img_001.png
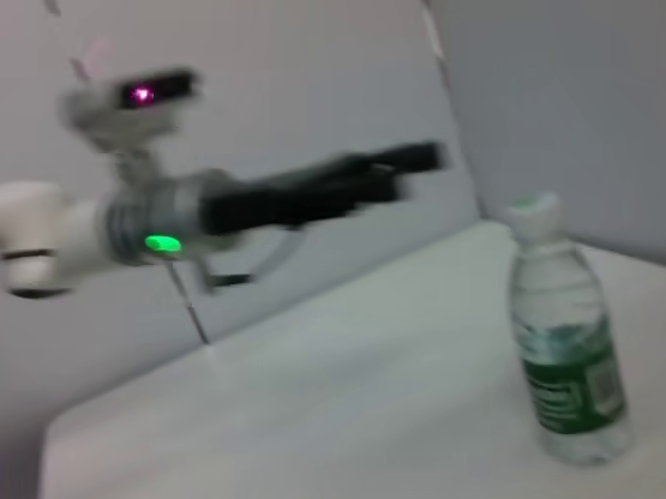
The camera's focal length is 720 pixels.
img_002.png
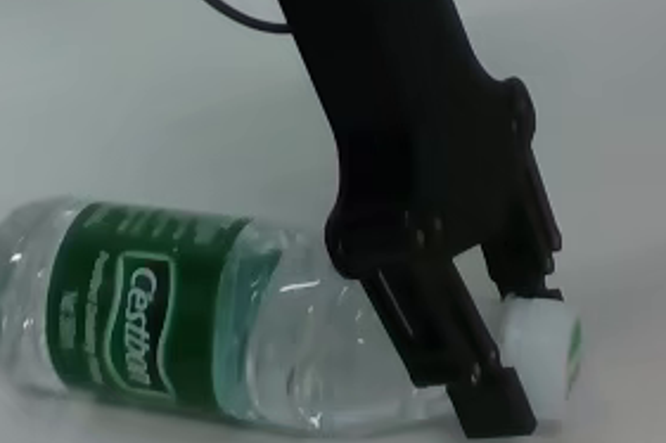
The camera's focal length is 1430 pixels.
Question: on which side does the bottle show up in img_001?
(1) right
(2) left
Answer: 1

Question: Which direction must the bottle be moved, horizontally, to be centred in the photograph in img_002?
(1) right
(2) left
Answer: 1

